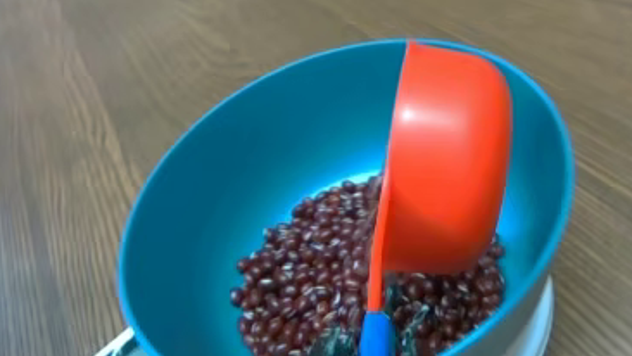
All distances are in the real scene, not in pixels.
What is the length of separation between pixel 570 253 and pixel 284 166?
5.94 inches

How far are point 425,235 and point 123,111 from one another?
422mm

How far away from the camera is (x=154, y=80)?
0.53 meters

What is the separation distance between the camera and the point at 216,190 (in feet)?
0.88

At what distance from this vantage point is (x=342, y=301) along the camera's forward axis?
0.781 feet

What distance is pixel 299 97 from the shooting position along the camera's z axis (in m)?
0.28

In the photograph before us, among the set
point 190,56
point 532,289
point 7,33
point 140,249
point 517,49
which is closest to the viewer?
point 532,289

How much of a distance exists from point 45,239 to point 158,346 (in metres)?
0.26

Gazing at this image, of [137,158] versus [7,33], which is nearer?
[137,158]

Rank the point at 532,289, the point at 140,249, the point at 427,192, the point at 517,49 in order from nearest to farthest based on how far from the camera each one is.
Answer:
the point at 427,192, the point at 532,289, the point at 140,249, the point at 517,49

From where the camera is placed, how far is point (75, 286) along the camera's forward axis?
1.216ft

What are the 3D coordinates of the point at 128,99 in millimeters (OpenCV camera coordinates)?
(-162, -70, 517)

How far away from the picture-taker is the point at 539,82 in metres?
0.36

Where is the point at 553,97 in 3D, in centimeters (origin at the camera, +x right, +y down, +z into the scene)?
(15.5, -5.3, 34.9)

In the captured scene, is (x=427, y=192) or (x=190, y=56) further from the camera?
(x=190, y=56)

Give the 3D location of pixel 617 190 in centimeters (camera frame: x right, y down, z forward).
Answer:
(16.2, 0.7, 28.4)

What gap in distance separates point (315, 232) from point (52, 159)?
30.3 centimetres

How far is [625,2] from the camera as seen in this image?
39.4 centimetres

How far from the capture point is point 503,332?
0.515 feet

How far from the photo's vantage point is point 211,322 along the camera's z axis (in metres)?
0.24

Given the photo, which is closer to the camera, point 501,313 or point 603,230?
point 501,313

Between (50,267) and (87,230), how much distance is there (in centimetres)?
3.1

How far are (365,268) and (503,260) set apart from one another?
5.9cm
